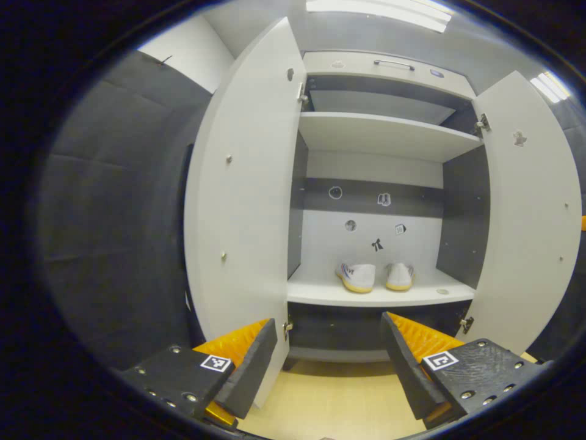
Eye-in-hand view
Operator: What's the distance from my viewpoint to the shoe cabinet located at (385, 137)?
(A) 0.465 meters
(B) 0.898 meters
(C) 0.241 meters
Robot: A
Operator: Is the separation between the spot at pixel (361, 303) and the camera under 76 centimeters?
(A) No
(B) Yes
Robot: B
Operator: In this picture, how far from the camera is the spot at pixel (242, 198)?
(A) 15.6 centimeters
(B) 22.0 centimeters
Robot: B
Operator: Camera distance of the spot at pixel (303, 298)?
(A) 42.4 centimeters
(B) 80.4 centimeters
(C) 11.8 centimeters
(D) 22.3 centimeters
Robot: A
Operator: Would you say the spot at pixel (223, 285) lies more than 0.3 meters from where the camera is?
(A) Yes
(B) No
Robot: B
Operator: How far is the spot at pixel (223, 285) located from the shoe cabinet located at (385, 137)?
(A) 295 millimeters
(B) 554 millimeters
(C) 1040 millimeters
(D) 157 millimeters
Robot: B
